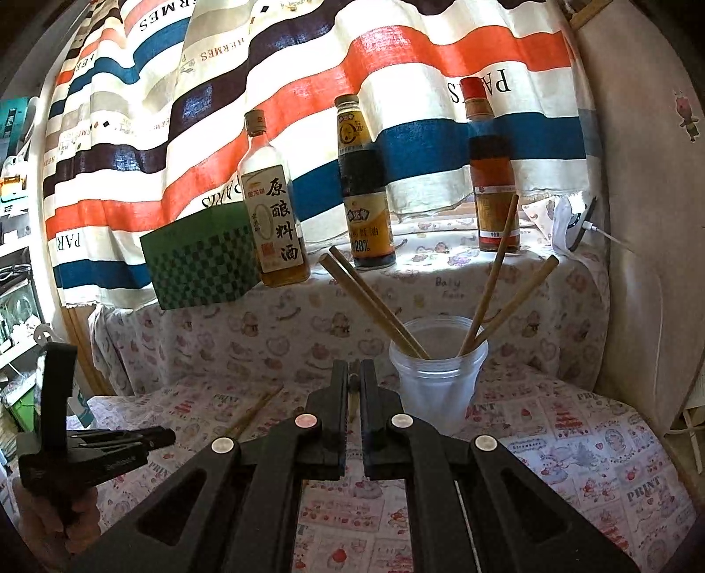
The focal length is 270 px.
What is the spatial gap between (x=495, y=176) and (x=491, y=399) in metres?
0.281

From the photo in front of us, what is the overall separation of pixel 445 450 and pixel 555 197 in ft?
1.284

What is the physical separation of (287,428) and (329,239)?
350 millimetres

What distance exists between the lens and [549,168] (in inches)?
9.93

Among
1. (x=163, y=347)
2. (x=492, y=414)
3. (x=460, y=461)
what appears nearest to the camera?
(x=460, y=461)

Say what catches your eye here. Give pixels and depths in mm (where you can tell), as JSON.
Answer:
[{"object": "green checked box", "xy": [203, 260], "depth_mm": 326}, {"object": "clear plastic cup", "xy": [434, 379]}, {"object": "chopstick", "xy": [353, 392]}]

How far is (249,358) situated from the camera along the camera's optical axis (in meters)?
0.390

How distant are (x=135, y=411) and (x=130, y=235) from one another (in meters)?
0.339

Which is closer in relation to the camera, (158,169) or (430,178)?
(430,178)

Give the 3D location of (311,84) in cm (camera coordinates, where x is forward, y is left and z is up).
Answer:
(29.3, 5.9, 30.2)

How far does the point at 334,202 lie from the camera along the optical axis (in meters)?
0.371

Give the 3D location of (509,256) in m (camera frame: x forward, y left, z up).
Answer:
(0.300, -0.199, 0.052)

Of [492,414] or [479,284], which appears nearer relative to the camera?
[492,414]

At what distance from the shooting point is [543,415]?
22.5 cm

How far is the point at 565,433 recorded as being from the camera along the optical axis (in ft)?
0.621

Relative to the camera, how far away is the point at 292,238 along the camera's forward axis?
1.136ft

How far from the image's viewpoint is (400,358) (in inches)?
9.17

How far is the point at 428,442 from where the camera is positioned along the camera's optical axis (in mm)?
66
